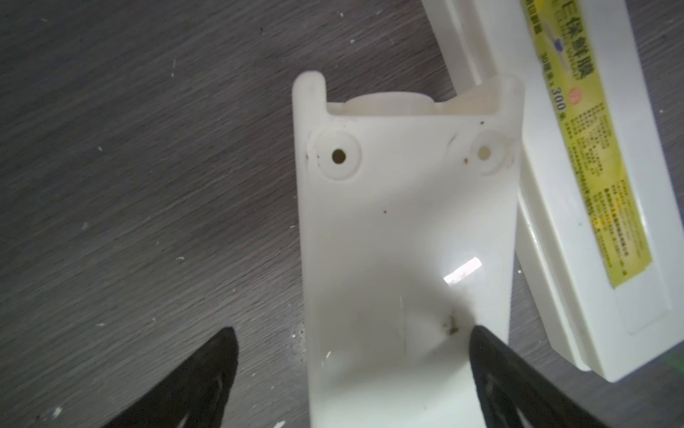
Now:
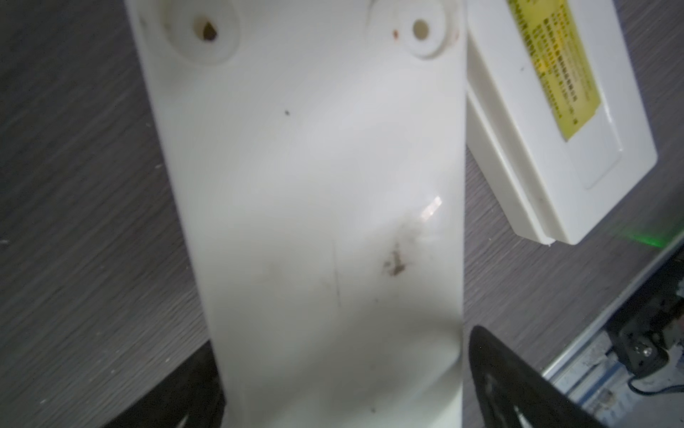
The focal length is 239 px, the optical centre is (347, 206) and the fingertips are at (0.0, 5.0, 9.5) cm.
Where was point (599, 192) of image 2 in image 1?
[642, 340]
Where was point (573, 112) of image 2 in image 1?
[623, 265]
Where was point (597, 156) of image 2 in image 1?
[645, 306]
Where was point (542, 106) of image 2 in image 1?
[594, 255]
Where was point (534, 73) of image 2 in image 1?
[590, 228]
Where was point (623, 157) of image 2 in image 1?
[669, 314]
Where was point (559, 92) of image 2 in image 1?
[612, 247]
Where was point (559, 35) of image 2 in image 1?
[617, 202]
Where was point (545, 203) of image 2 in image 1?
[586, 335]
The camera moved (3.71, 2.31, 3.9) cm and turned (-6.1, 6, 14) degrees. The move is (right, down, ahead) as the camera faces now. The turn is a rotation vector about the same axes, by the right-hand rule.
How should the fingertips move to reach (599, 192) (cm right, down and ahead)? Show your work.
Match in image 1: (642, 340)
Lens distortion: small, but non-square pixels can throw off triangulation
Estimated depth ≈ 12.7 cm
Right of the camera = (x - centre x) · depth / focal length = (599 - 347) · 12.7 / 239 = 13.4 cm
Down from the camera = (y - centre y) · depth / focal length = (192 - 206) · 12.7 / 239 = -0.7 cm
From the fingertips = (right, down, depth) - fingertips = (13.4, -0.7, 12.7) - (0.0, 5.0, 9.5) = (13.4, -5.7, 3.2) cm
Would the fingertips close on that exact spot? no
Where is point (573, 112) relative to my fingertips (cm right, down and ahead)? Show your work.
Match in image 1: (623, 265)
Lens distortion: small, but non-square pixels can throw off triangulation
Estimated depth ≈ 11.4 cm
Right of the camera ≈ 10.8 cm
Down from the camera ≈ -4.2 cm
From the fingertips = (right, down, depth) - fingertips = (10.8, -4.2, 11.4) - (0.0, 5.0, 9.5) = (10.8, -9.2, 1.9) cm
Would the fingertips close on that exact spot? no
